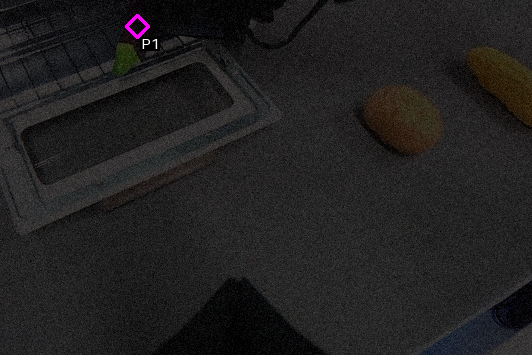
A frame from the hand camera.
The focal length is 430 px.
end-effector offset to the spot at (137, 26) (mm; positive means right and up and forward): -107, 90, 394
